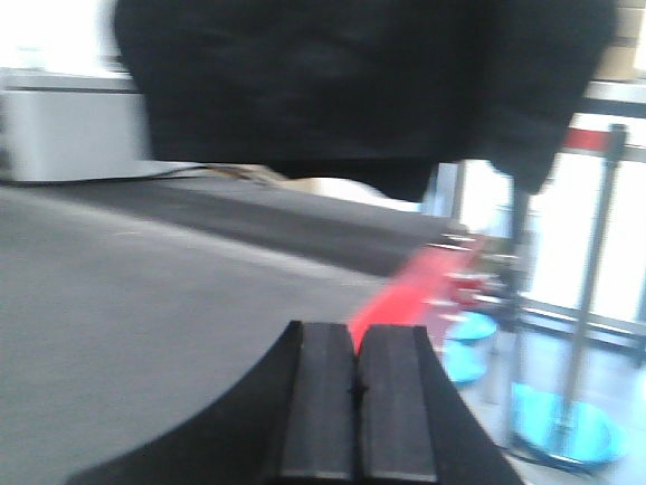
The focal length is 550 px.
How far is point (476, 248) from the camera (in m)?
0.698
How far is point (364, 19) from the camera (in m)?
0.631
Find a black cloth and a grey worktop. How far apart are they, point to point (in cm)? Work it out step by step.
Black cloth: pixel (358, 78), depth ~ 65.9 cm
Grey worktop: pixel (135, 291), depth ~ 49.1 cm
Gap across the image ~ 31.3 cm
Depth gap = 65.9 - 49.1 = 16.8 cm
Total distance = sqrt(gap across the image**2 + depth gap**2) = sqrt(31.3**2 + 16.8**2) = 35.5 cm
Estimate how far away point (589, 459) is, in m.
1.463
